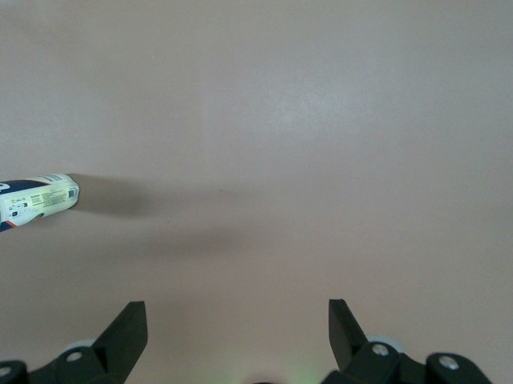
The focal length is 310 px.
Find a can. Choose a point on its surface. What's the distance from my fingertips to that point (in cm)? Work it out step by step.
Where the fingertips would meet: pixel (237, 306), depth ~ 16.4 cm
Can: pixel (30, 199), depth ~ 48.9 cm
Forward = object depth - fingertip depth = 48.9 - 16.4 = 32.5 cm
Right of the fingertips ~ -35.1 cm
Down from the fingertips ~ -5.0 cm
Total distance = sqrt(forward**2 + right**2 + down**2) = sqrt(32.5**2 + (-35.1)**2 + (-5.0)**2) = 48.1 cm
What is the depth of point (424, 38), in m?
0.587
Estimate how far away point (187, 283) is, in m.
0.662
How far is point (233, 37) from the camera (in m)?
0.585
